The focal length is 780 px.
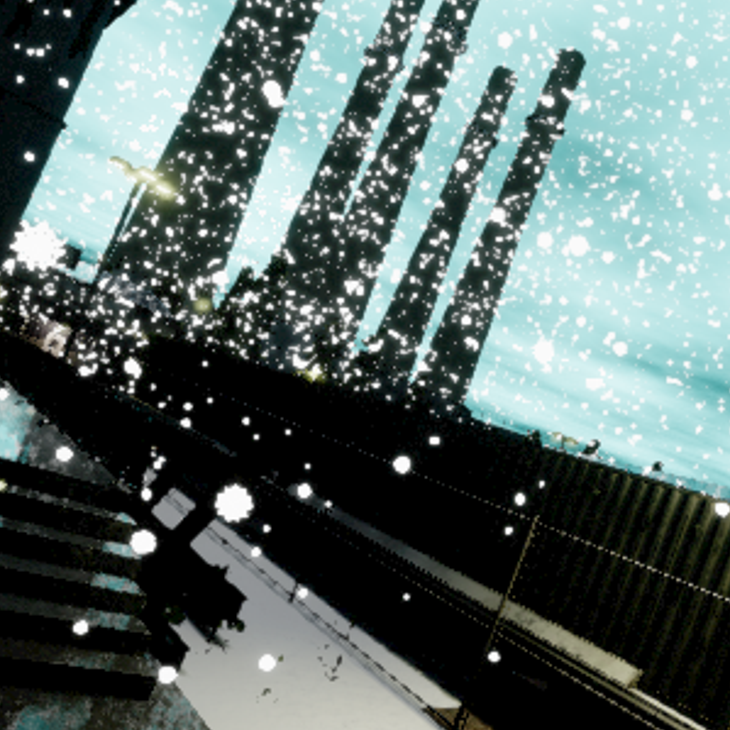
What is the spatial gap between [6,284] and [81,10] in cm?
4504

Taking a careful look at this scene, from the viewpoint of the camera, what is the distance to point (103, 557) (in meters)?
8.94

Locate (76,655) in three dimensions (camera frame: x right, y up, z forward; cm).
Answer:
(-271, -283, 766)

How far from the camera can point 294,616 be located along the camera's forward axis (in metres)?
13.6

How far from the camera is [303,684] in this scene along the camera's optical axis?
10.2 meters

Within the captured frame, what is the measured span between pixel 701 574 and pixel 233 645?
250 inches

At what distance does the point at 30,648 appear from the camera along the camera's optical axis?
24.5 feet

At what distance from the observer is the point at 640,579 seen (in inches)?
388

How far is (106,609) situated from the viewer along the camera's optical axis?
849cm

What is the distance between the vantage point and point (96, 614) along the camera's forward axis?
8.30 m

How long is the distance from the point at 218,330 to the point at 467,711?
7287 centimetres

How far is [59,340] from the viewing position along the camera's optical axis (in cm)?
7479

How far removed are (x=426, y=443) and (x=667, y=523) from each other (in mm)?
5640

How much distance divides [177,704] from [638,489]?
6477 mm

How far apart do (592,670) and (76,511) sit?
6.63 meters

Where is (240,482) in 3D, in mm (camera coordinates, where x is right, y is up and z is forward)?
(-1382, -1418, 9231)

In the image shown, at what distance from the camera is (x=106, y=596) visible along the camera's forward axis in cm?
848

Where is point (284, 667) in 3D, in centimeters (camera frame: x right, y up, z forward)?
(-104, -420, 1058)
